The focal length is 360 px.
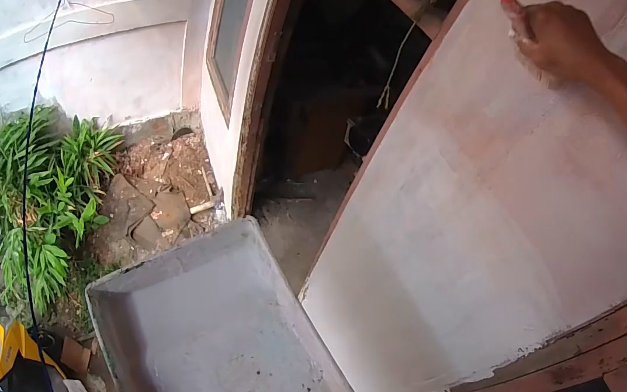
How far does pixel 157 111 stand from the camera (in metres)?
2.324

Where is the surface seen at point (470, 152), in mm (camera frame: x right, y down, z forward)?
(253, -75, 545)

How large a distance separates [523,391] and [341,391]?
1.254ft

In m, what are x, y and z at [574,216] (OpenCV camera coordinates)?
(0.352, 0.023, 0.395)

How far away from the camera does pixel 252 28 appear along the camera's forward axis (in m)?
1.302

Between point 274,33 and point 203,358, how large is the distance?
113.2cm

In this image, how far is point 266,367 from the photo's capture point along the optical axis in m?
0.441

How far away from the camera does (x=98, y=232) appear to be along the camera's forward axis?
2.009 meters

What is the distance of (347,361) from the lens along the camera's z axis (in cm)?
118.1

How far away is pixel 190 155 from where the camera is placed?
2513mm

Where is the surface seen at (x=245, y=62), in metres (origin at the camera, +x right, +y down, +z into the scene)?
(-0.310, -0.550, 1.422)

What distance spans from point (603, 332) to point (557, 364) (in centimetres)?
11.6

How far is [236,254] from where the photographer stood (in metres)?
0.542

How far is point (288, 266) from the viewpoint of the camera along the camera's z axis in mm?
2429

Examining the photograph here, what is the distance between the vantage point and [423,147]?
25.06 inches

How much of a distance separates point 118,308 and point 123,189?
6.675 feet

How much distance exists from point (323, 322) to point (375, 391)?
0.317 meters
